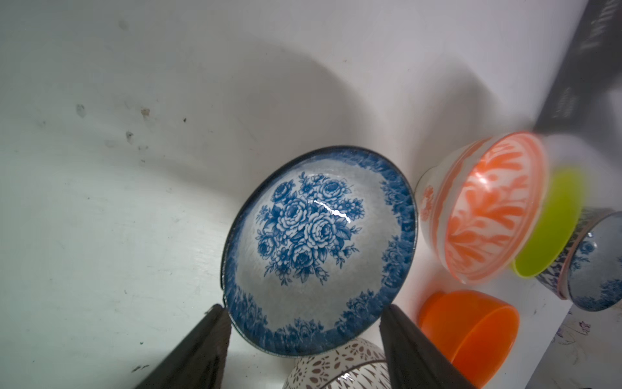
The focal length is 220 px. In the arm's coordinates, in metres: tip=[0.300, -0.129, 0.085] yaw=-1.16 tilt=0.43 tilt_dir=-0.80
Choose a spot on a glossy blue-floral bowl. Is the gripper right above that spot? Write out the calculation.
Glossy blue-floral bowl: pixel (320, 243)
Where the gripper would land: (271, 241)
Error right in the image ≈ 0.039 m
Error up in the image ≈ -0.013 m
Image right, in the arm's axes = (cos(yaw), sin(yaw)) = (cos(-1.16), sin(-1.16)) = (0.399, -0.917)
Image up, in the arm's axes = (-sin(yaw), cos(yaw)) = (0.917, 0.399)
Move = error right × image right + error up × image up = 0.039 × (0.399, -0.917) + (-0.013) × (0.917, 0.399) = (0.004, -0.041) m
New position = tip + move = (0.300, -0.129) + (0.004, -0.041) = (0.304, -0.170) m
Distance to move = √(0.004² + (-0.041)²) = 0.041 m
Lined up (within 0.02 m)? 0.041 ≥ 0.02, so no
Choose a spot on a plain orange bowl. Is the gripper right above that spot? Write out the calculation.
Plain orange bowl: pixel (469, 323)
Where the gripper would land: (271, 241)
Error right in the image ≈ 0.171 m
Error up in the image ≈ -0.096 m
Image right, in the arm's axes = (cos(yaw), sin(yaw)) = (cos(-1.16), sin(-1.16)) = (0.399, -0.917)
Image up, in the arm's axes = (-sin(yaw), cos(yaw)) = (0.917, 0.399)
Move = error right × image right + error up × image up = 0.171 × (0.399, -0.917) + (-0.096) × (0.917, 0.399) = (-0.020, -0.195) m
New position = tip + move = (0.300, -0.129) + (-0.020, -0.195) = (0.280, -0.324) m
Distance to move = √((-0.020)² + (-0.195)²) = 0.196 m
Lined up (within 0.02 m)? 0.196 ≥ 0.02, so no
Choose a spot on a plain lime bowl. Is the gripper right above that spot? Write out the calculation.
Plain lime bowl: pixel (562, 206)
Where the gripper would land: (271, 241)
Error right in the image ≈ 0.316 m
Error up in the image ≈ -0.013 m, after correcting for the viewing angle (in raw pixels, the point is above the landing spot)
Image right, in the arm's axes = (cos(yaw), sin(yaw)) = (cos(-1.16), sin(-1.16)) = (0.399, -0.917)
Image up, in the arm's axes = (-sin(yaw), cos(yaw)) = (0.917, 0.399)
Move = error right × image right + error up × image up = 0.316 × (0.399, -0.917) + (-0.013) × (0.917, 0.399) = (0.114, -0.295) m
New position = tip + move = (0.300, -0.129) + (0.114, -0.295) = (0.414, -0.424) m
Distance to move = √(0.114² + (-0.295)²) = 0.316 m
Lined up (within 0.02 m)? 0.316 ≥ 0.02, so no
